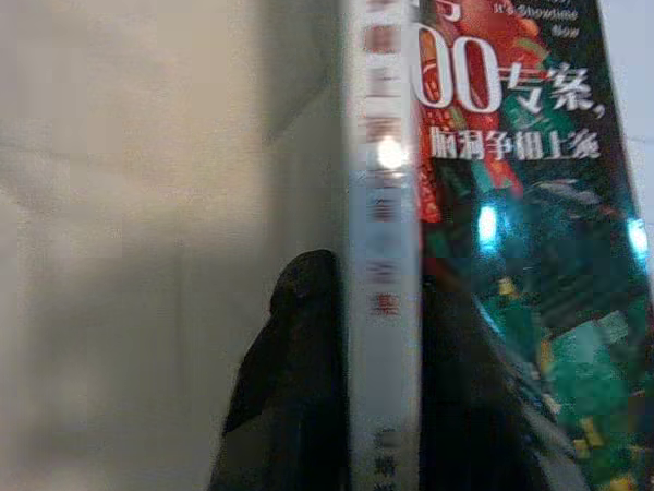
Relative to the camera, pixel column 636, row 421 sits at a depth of 11.7 centimetres.
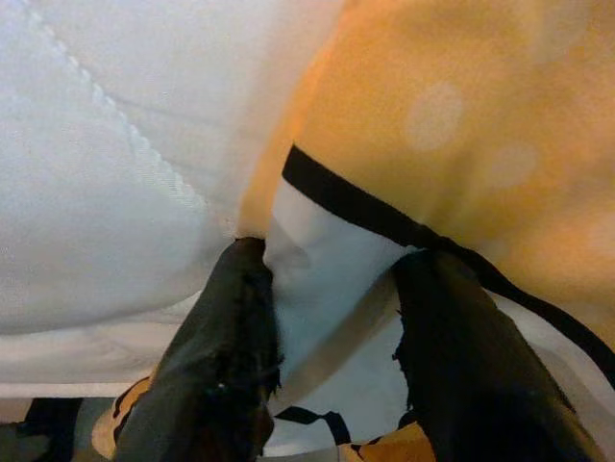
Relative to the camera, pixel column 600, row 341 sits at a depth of 9.5 centimetres.
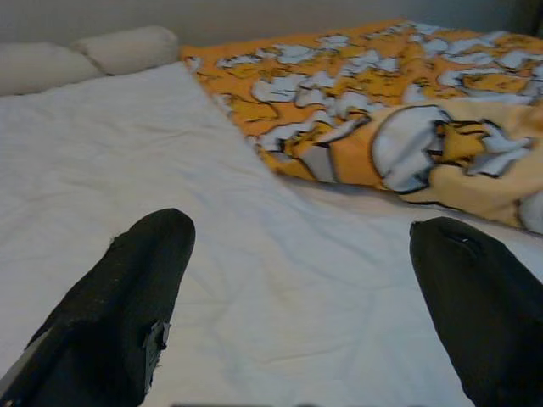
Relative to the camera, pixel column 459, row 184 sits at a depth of 37.2 centimetres.
